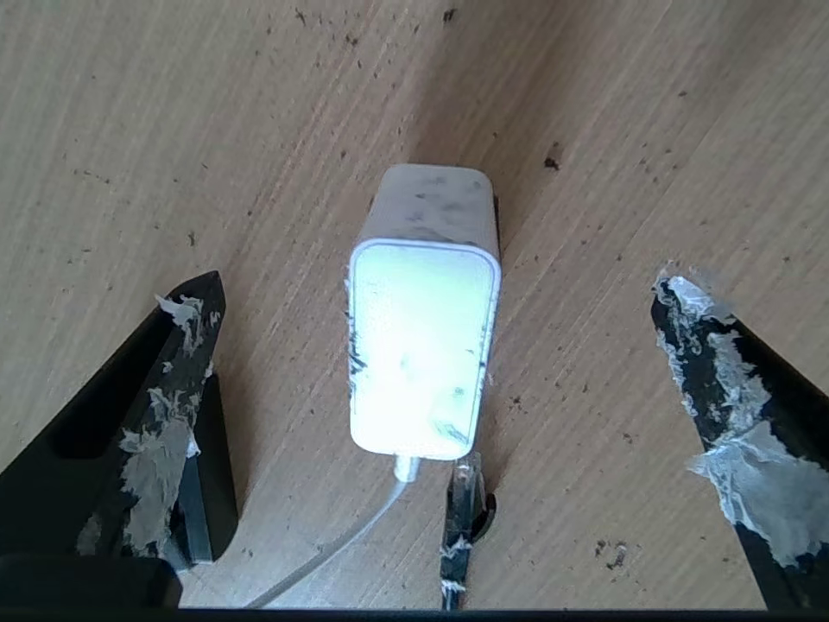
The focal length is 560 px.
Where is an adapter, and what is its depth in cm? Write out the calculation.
Pixel: (425, 345)
Edges: (348, 305), (494, 318)
Size in the image = √((494 − 348)² + (318 − 305)²) = 147 px
Actual size ≈ 2.8 cm
Distance from the camera = focal length × actual size ÷ size in the image = 560 × 2.8 ÷ 147 = 10.7 cm
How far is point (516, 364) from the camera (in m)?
0.171
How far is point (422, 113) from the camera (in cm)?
15.3
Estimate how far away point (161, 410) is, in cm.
8.7
